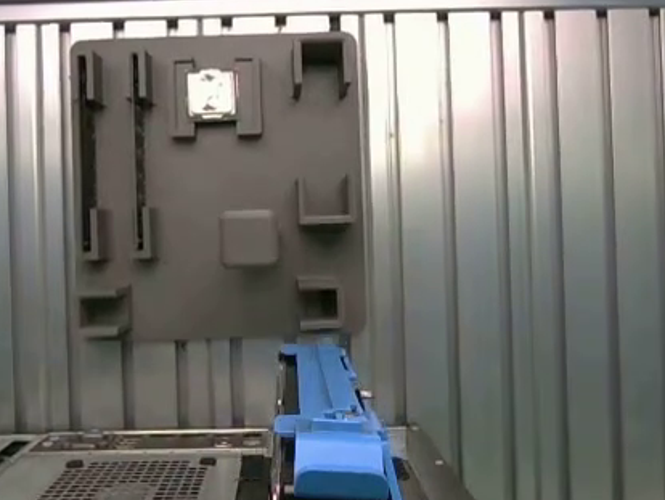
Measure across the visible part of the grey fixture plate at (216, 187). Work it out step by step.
True span: about 21.9 cm
Edge pixels: (212, 35), (219, 339)
Apparent span = sqrt((219 - 212)^2 + (339 - 35)^2) = 304 px
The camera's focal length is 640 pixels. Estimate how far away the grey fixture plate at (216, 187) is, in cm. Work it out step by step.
Distance = focal length * true span / apparent span = 640 * 21.9 / 304 = 46.1 cm
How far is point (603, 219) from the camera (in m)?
0.472
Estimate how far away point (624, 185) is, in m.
0.472
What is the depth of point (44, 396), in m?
0.465
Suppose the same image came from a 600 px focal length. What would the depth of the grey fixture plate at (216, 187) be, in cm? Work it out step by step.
Distance = focal length * true span / apparent span = 600 * 21.9 / 304 = 43.2 cm
